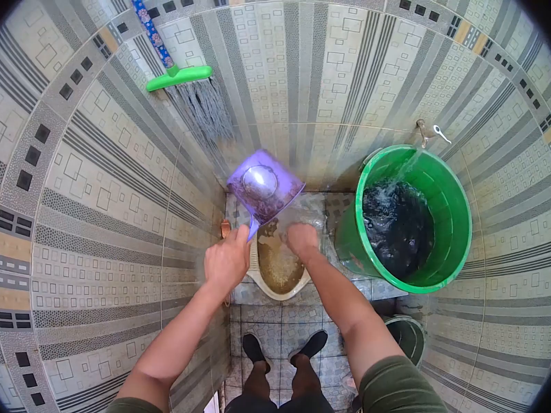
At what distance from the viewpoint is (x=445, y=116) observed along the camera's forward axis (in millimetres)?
492

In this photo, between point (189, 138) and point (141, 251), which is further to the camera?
point (189, 138)

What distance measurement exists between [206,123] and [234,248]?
15.31 inches

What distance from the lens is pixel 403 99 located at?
0.479 m

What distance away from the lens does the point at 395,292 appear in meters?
1.000

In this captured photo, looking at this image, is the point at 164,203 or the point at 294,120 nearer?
the point at 164,203

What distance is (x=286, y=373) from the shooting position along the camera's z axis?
1031 millimetres

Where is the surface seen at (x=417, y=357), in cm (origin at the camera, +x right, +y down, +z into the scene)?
(75.0, 77.0, 69.2)

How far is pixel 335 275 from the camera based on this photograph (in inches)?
15.52

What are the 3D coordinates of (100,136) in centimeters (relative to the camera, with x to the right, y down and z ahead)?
(-33.7, -14.0, 28.9)

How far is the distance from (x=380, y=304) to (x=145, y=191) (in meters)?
1.564

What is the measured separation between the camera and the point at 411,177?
2.592ft

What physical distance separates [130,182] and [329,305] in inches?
20.12

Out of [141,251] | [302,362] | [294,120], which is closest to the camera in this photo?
[141,251]

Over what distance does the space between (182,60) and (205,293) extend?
522 mm

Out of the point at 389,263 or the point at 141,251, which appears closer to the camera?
the point at 141,251

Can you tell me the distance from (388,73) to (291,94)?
0.903ft

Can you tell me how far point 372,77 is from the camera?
43.1cm

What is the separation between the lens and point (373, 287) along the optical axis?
1024 mm

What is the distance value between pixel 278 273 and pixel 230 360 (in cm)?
70.2

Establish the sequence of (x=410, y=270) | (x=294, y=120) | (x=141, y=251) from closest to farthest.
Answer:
(x=141, y=251)
(x=294, y=120)
(x=410, y=270)

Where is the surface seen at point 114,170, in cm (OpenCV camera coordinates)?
(-33.3, -7.8, 34.1)

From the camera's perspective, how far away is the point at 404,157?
0.665 metres
